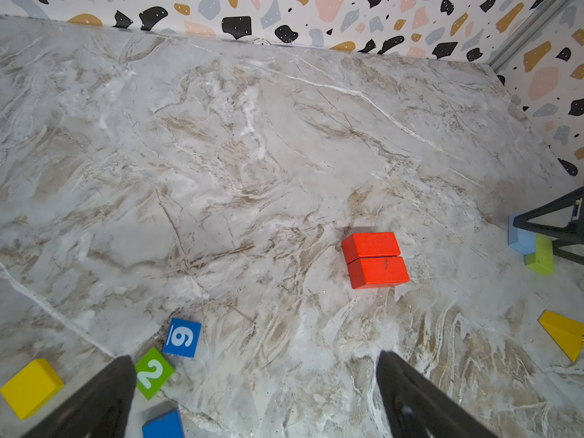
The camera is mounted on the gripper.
Homework: given the wrist camera view, must the robot's hand move up or down to point directly at the yellow cube near (37, 384)? Use a full sentence.

Pointing the TCP at the yellow cube near (37, 384) means moving it in the image down.

How far from the tips of my gripper is the blue cube near (183, 336)? Use a full sentence.

The blue cube near (183, 336) sits 0.169 m from the gripper's fingertips.

How much should the hand move up or down, in its own frame, to line up with the plain blue block near (171, 425)? Use a full sentence.

To line the gripper up with the plain blue block near (171, 425) in its own frame, it must move 0.148 m down.

Which direction and how far sideways to align the fingertips with the green cube near (153, 370)? Use a full sentence.

The off-center distance of the green cube near (153, 370) from the gripper centerline is 0.093 m to the left.

What advance is still needed to bring the fingertips level with the yellow cube near (37, 384)? Use a full sentence.

Along where the gripper points, the separation between its tips and the yellow cube near (37, 384) is 0.072 m.

Given the gripper's current pointing direction, how far ahead of the fingertips is the plain blue block near (171, 425)? Use a full sentence.

To be level with the plain blue block near (171, 425), the gripper must still advance 0.060 m.

how far is the green cube near (153, 370) in front of gripper along the direction its pointing
Use a full sentence.

The approach depth from the fingertips to the green cube near (153, 370) is about 0.088 m.

Work out how far left or right the yellow cube near (37, 384) is from the claw. Use a full sentence.

The left/right displacement of the yellow cube near (37, 384) relative to the tool tip is 0.183 m to the left.

